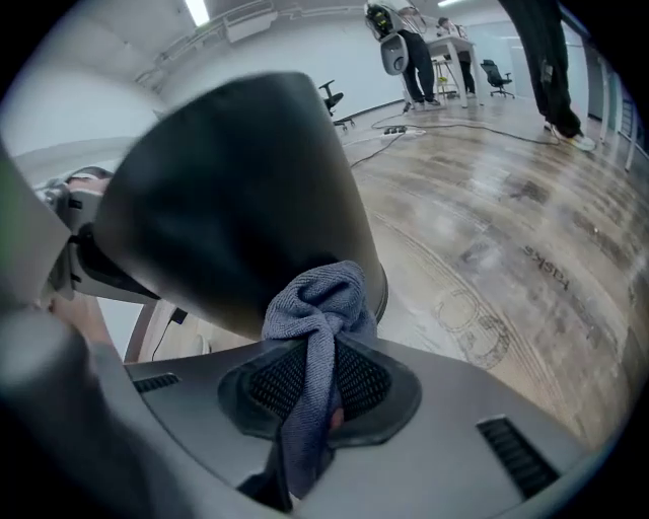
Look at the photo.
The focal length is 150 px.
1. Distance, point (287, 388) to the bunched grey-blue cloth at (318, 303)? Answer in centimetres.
It's about 5.9 cm.
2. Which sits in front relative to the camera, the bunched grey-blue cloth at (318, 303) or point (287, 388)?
Looks like point (287, 388).
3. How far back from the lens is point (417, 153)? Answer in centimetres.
Roughly 47.0 cm.
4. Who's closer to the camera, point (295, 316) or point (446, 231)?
Point (295, 316), it seems.
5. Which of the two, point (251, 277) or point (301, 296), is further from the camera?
Looks like point (301, 296).
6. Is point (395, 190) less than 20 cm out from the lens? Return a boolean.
False
